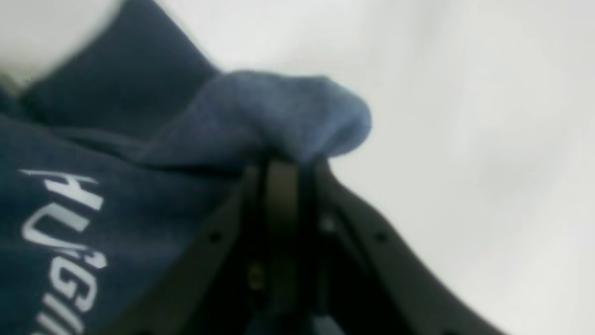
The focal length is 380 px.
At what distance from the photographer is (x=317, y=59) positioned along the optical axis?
0.275m

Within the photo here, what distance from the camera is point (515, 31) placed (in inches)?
10.90

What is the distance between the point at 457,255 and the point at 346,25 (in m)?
0.175

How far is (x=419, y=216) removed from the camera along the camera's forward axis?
24.6cm

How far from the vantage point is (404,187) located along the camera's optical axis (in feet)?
0.825

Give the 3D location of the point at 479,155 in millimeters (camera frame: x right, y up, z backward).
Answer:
(121, 7, -255)

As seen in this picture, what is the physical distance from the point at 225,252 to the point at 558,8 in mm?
314

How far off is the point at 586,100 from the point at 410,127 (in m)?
0.122

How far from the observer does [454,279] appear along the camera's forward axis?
9.24 inches

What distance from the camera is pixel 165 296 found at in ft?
0.214

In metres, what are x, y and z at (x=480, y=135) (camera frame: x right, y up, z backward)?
(0.122, 0.021, -0.258)

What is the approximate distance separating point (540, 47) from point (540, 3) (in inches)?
1.38

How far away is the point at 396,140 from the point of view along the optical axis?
260mm

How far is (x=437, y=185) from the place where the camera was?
9.88 inches

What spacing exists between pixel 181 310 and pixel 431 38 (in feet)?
0.881

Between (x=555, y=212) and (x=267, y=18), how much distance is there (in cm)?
23.5

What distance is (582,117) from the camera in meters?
0.259

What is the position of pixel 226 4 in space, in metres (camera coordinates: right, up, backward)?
(-0.051, 0.117, -0.287)
